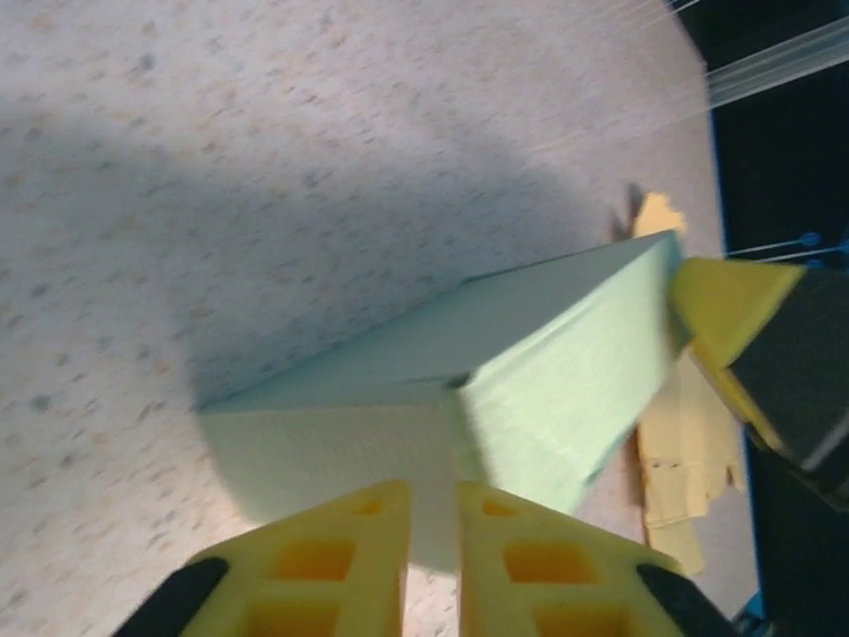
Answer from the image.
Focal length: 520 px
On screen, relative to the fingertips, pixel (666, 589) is lower.
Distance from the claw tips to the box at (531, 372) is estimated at 33 millimetres.
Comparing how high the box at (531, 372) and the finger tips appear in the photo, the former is higher.
